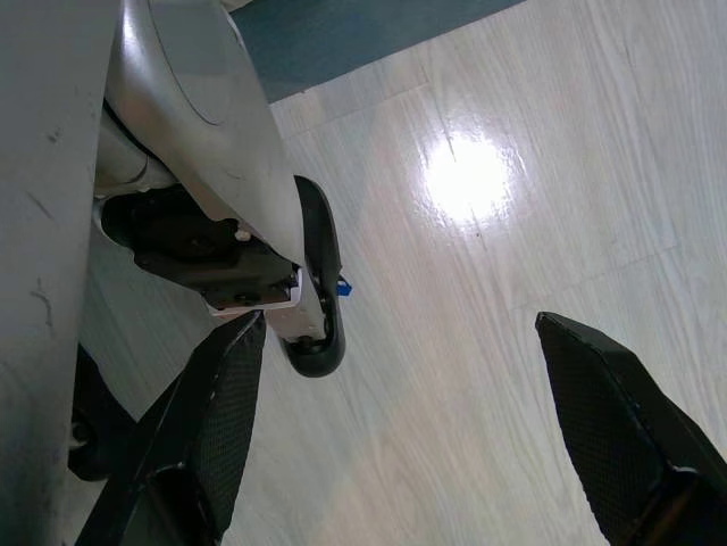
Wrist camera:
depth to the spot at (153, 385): 48 centimetres.
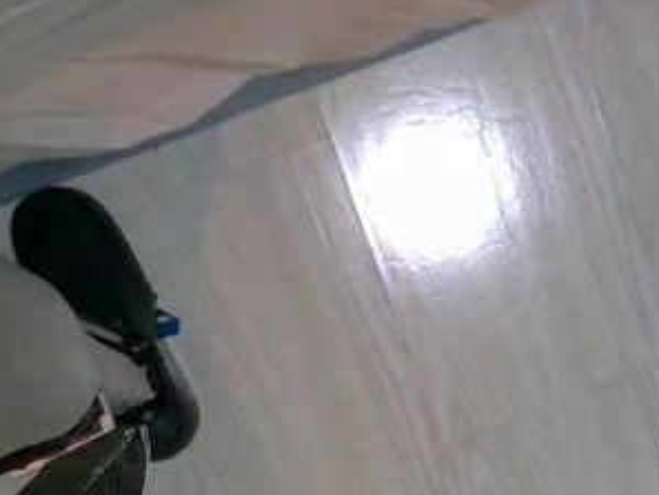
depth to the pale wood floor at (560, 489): 69 centimetres.
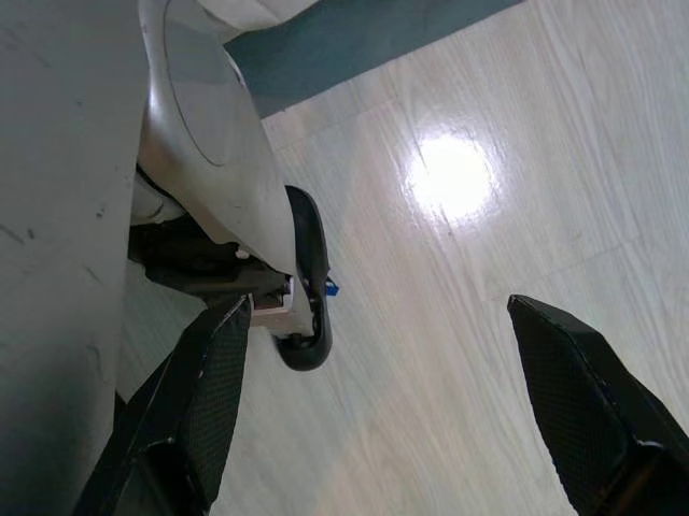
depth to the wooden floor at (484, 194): 49 centimetres.
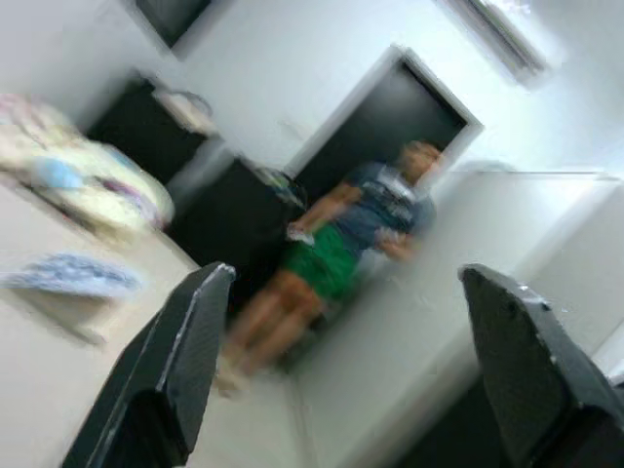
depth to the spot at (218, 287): 10 centimetres.
